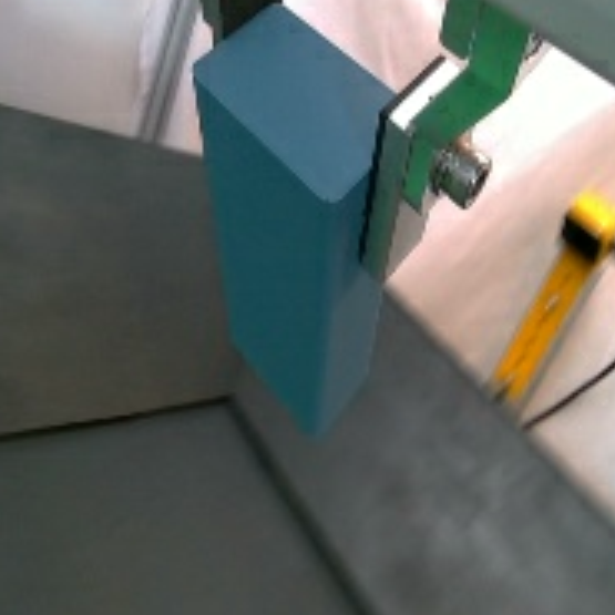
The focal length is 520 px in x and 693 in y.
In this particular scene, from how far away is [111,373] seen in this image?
1.561 feet

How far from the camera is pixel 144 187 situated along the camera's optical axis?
516 mm

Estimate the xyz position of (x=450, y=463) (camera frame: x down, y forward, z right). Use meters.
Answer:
(0.113, 0.517, 0.138)

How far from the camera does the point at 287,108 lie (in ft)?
0.404

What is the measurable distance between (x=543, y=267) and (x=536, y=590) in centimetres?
26.7

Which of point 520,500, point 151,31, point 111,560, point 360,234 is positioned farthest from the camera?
point 151,31

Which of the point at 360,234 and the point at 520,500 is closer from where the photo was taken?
the point at 360,234

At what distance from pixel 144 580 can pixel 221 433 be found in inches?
6.67

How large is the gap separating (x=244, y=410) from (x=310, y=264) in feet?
1.510

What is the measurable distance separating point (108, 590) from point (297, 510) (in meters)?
0.203

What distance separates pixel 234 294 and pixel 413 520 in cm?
37.9

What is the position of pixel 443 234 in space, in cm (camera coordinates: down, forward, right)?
(-7.0, 66.7, 17.2)

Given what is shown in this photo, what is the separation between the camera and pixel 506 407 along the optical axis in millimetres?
537

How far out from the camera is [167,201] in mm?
536

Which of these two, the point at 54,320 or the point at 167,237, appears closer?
the point at 54,320

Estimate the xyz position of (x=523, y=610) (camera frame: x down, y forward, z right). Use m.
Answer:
(0.191, 0.456, 0.182)

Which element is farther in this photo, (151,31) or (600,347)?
(151,31)

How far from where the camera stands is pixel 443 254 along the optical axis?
667 mm

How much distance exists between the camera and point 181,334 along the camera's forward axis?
538mm

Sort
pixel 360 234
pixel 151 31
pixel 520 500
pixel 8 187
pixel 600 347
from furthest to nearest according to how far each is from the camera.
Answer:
1. pixel 151 31
2. pixel 600 347
3. pixel 520 500
4. pixel 8 187
5. pixel 360 234

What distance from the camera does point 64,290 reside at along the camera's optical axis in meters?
0.447

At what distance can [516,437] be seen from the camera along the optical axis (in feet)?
1.709

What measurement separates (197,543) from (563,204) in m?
0.467
